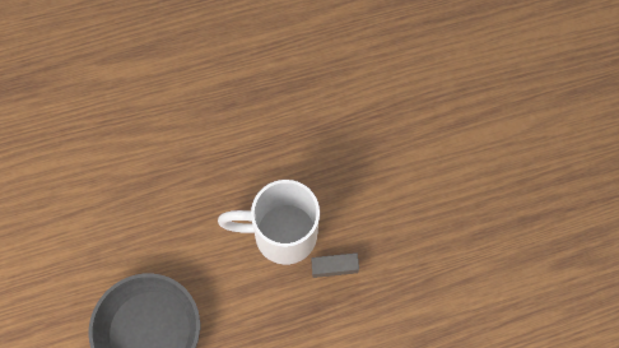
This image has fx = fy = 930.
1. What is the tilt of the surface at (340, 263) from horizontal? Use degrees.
0
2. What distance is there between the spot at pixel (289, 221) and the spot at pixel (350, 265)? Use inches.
3.5
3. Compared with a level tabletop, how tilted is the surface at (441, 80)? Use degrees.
0
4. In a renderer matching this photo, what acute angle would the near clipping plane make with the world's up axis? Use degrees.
75
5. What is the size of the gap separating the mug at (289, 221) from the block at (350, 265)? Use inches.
0.3
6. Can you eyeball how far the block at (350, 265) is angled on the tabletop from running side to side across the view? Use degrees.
5
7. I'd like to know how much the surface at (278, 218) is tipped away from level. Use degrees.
0
